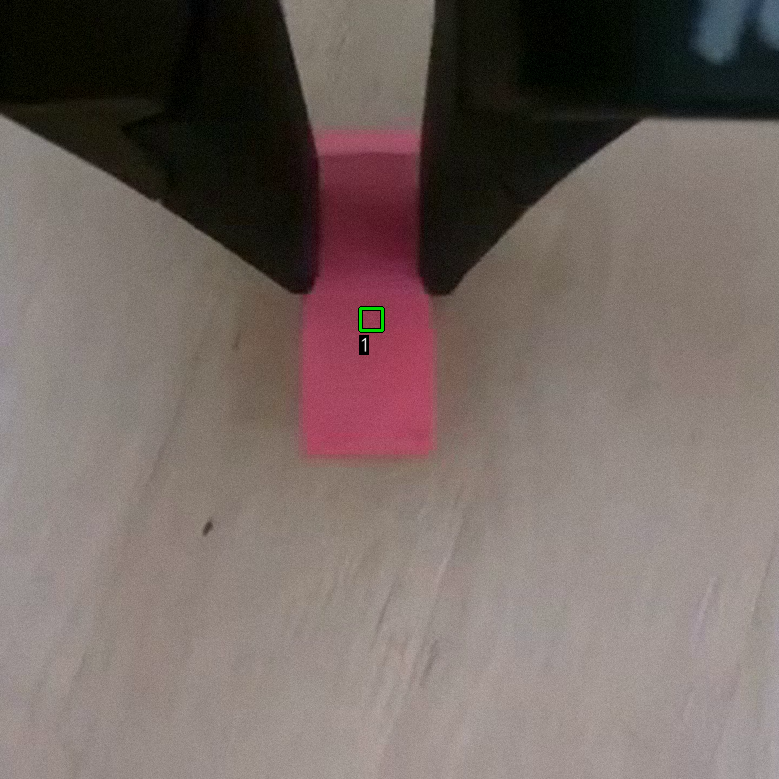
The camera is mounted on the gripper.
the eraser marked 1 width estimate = 16mm
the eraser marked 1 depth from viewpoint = 93mm
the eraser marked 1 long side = 44mm
